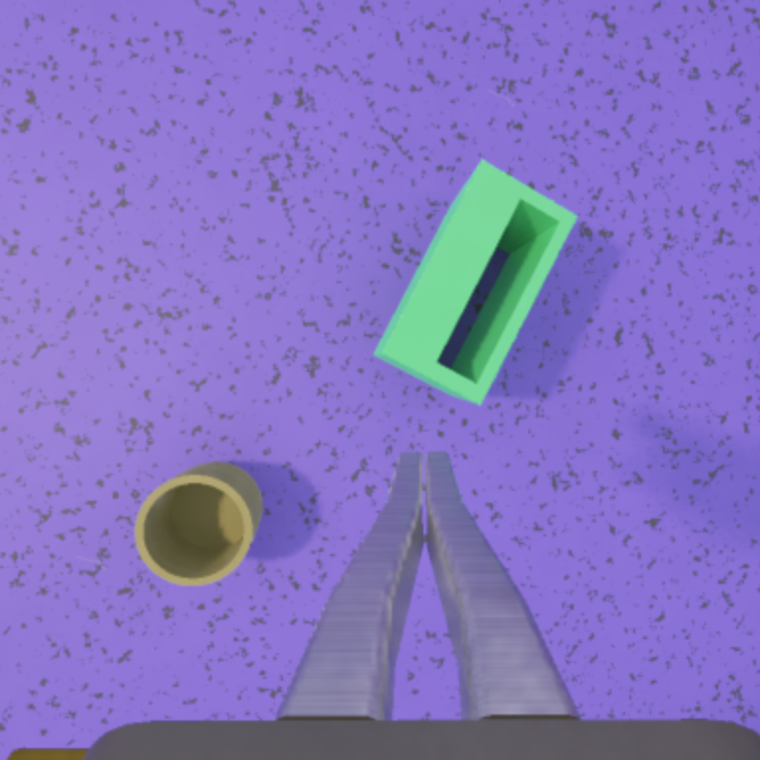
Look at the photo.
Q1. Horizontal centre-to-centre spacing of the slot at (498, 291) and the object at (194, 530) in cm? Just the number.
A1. 19

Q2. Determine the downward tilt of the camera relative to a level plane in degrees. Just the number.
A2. 86

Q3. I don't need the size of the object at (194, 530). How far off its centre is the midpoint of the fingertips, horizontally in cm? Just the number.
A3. 11

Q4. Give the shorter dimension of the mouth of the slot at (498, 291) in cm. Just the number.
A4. 2

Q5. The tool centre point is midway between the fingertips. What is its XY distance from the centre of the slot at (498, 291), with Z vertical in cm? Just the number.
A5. 8

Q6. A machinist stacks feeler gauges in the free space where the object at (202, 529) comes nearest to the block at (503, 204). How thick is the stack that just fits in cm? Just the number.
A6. 10

